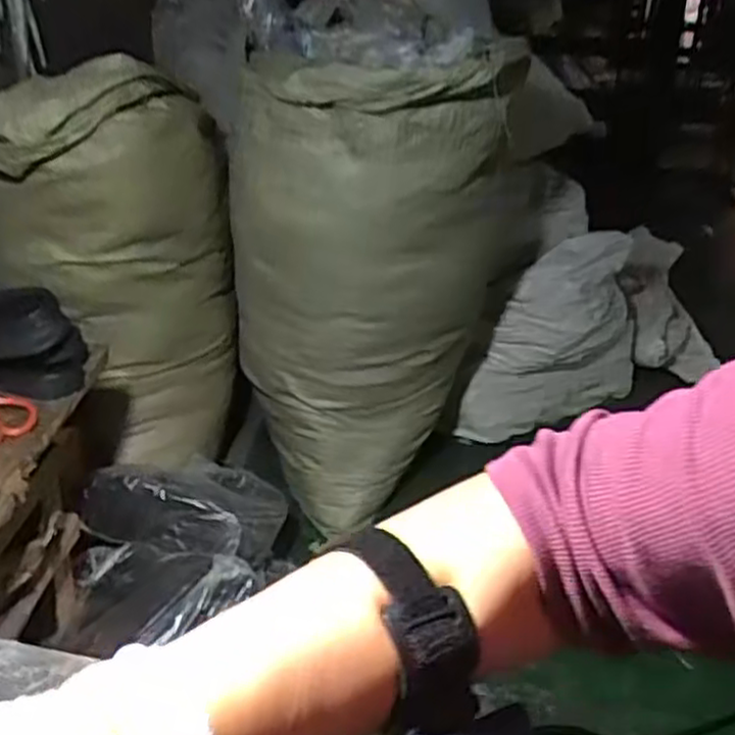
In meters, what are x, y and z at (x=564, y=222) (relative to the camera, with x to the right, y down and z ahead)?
(0.514, -0.381, 1.992)

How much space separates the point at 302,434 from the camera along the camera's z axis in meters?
1.555

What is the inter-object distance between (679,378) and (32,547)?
1874mm

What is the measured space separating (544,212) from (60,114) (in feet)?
3.768

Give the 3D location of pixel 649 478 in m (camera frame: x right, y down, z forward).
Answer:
(0.108, 0.042, 0.291)

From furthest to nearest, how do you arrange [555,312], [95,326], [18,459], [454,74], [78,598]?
[555,312], [95,326], [78,598], [454,74], [18,459]

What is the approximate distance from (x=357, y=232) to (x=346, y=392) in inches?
14.27

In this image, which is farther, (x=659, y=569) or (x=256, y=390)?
(x=256, y=390)

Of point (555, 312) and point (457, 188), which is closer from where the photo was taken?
point (457, 188)

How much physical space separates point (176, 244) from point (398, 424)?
1.847 feet

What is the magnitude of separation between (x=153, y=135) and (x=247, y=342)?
46.0 centimetres

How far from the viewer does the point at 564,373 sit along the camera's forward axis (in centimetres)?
188.8

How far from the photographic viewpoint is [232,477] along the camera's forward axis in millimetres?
1351

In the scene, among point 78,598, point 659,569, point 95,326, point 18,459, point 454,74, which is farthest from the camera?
point 95,326

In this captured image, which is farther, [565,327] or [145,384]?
[565,327]

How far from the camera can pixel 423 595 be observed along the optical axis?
30.3cm

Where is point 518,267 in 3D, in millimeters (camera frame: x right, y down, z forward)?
(387, -256, 1956)

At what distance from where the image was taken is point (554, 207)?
1908 millimetres

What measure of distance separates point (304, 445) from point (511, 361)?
569 millimetres

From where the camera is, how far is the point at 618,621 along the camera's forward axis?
12.43 inches

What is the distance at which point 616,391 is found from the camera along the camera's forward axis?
205.2cm

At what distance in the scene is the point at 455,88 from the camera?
1.072 m

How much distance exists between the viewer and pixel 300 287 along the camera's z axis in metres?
1.437
